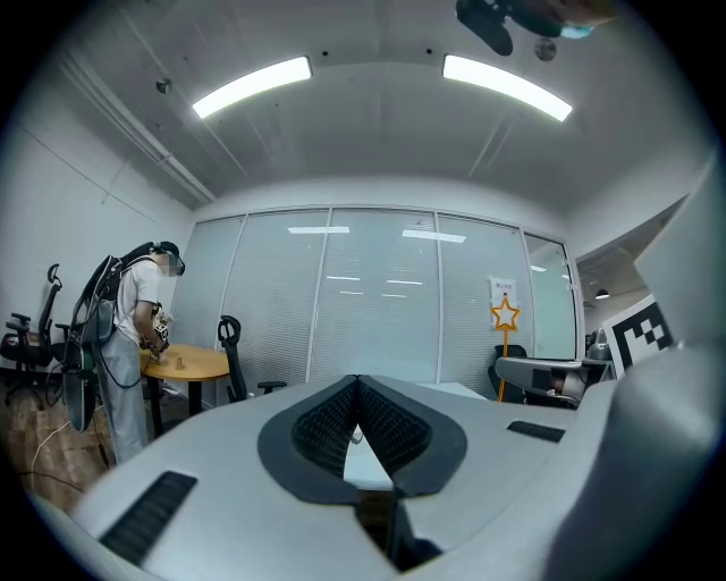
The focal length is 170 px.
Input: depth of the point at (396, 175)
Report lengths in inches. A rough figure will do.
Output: Depth: 71 inches.
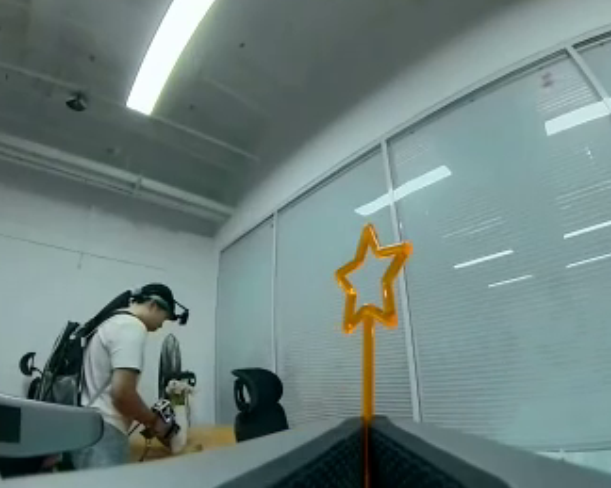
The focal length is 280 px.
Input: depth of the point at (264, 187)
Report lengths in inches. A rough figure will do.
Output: Depth: 107 inches.
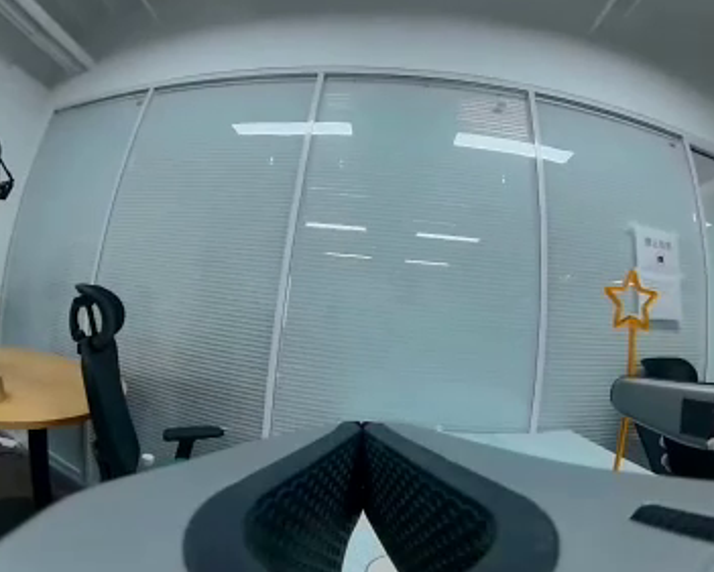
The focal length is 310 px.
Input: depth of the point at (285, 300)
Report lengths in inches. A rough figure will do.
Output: Depth: 51 inches.
